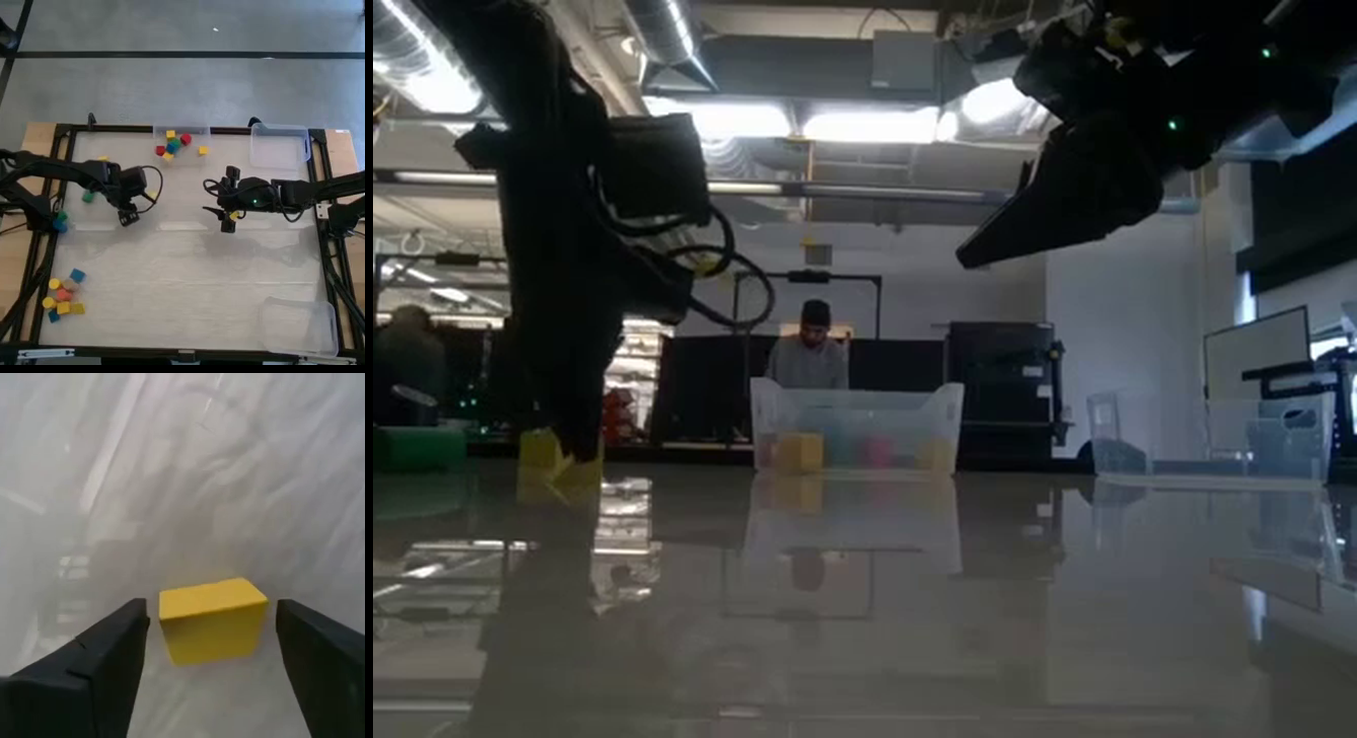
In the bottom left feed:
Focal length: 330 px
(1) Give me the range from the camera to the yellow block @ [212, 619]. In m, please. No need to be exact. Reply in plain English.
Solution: Looking through the camera, the yellow block @ [212, 619] is about 0.10 m away.
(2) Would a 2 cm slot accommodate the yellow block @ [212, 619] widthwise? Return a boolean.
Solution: False
